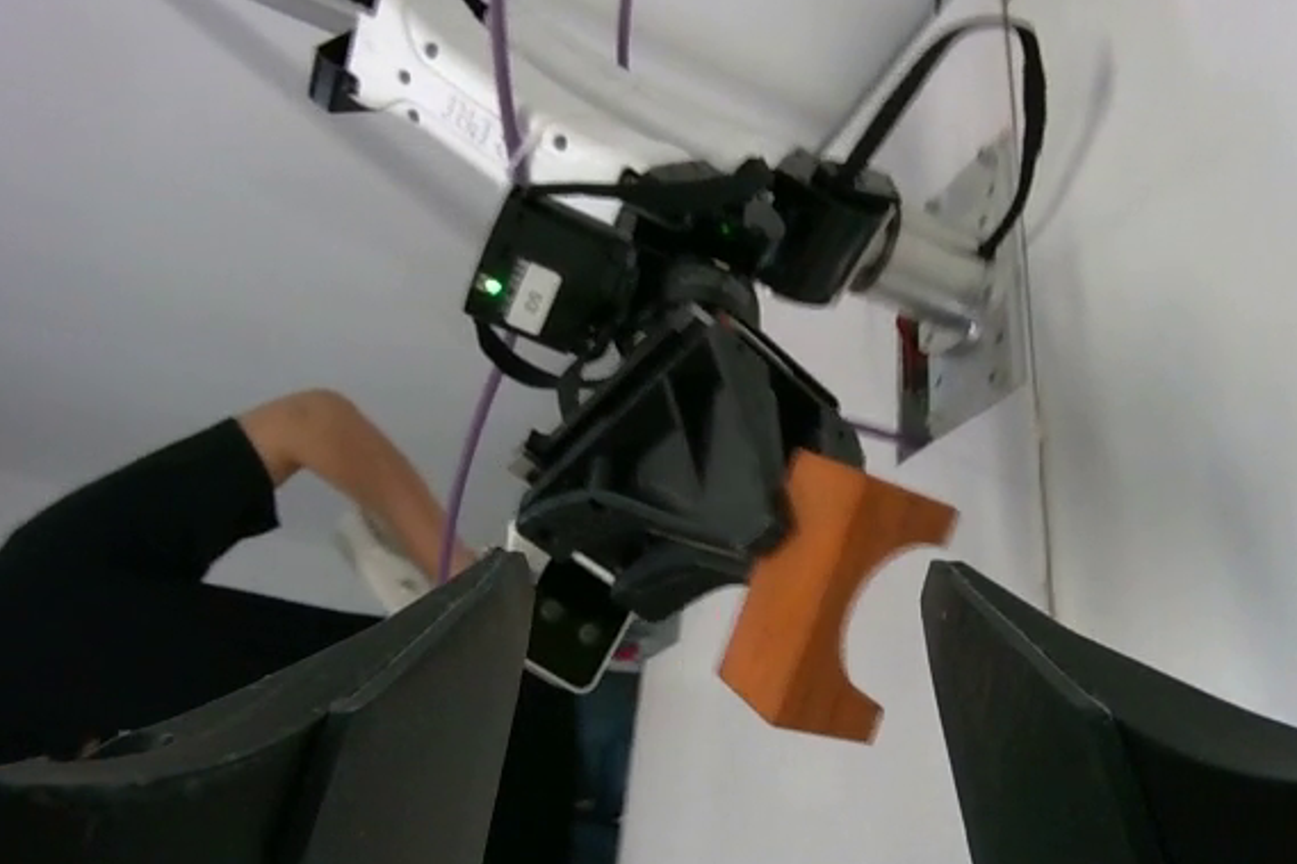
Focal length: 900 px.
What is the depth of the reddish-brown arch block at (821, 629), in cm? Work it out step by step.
True size: about 5.8 cm
Endpoints: (785, 726), (879, 479)
Size in pixels = sqrt((879 - 785)^2 + (726 - 479)^2) = 264 px
Distance = focal length * true size / size in pixels = 900 * 5.8 / 264 = 19.8 cm
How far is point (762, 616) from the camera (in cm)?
21.1
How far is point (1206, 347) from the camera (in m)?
0.407
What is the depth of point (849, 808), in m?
0.558
